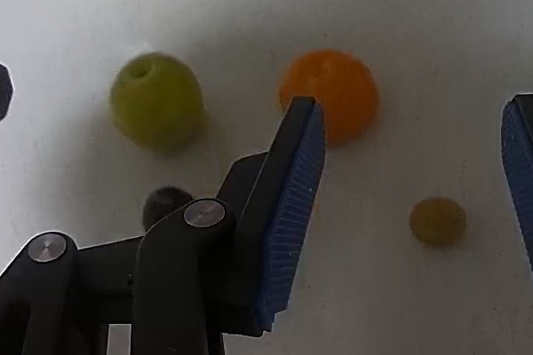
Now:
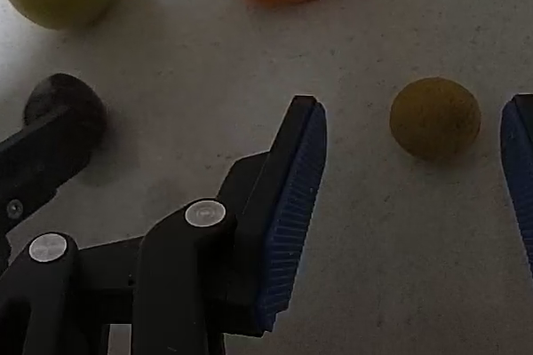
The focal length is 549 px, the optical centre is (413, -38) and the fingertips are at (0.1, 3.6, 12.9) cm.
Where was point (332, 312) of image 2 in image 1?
out of view
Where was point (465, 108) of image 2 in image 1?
[460, 217]
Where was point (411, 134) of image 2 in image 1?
[422, 231]
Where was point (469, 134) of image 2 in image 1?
[465, 228]
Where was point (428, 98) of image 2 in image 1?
[434, 210]
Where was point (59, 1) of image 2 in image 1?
[161, 133]
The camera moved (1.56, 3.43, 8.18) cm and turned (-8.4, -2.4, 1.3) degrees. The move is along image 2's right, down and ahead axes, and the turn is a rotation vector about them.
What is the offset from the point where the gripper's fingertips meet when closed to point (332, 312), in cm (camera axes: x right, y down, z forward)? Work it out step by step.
Match in image 1: out of view, so can't triangulate
Estimated depth ≈ 11.5 cm
Right of the camera ≈ -2.0 cm
Down from the camera ≈ 8.7 cm
Offset = (right, down, depth) - fingertips = (-2.0, 8.7, 11.5) - (0.1, 3.6, 12.9) = (-2.1, 5.1, -1.4) cm
Would closing now pinch that exact spot? no
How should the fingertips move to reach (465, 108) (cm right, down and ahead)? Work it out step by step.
Match in image 1: (460, 217)
Lens distortion: too large to triangulate
Estimated depth ≈ 13.1 cm
Right of the camera = (x - centre x) × depth / focal length = (465 - 413) × 13.1 / 549 = 1.2 cm
Down from the camera = (y - centre y) × depth / focal length = (108 - (-38)) × 13.1 / 549 = 3.5 cm
Offset = (right, down, depth) - fingertips = (1.2, 3.5, 13.1) - (0.1, 3.6, 12.9) = (1.1, -0.1, 0.2) cm
Would closing now pinch that exact spot? yes
